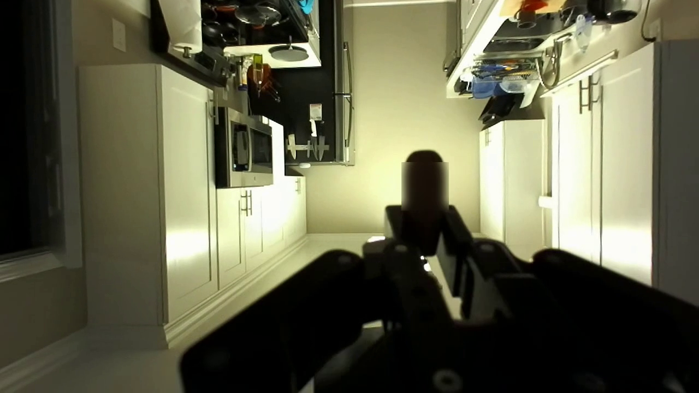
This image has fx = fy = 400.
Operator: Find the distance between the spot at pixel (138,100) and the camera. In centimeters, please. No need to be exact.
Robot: 147 cm.
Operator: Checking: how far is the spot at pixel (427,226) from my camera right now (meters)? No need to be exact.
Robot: 0.16 m.
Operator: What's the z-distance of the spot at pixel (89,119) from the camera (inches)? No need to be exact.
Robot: 58 in.
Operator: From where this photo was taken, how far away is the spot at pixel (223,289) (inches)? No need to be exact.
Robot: 78 in.
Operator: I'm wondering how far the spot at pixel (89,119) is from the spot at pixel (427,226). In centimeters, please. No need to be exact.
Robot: 169 cm.
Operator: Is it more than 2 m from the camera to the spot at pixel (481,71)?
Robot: Yep.
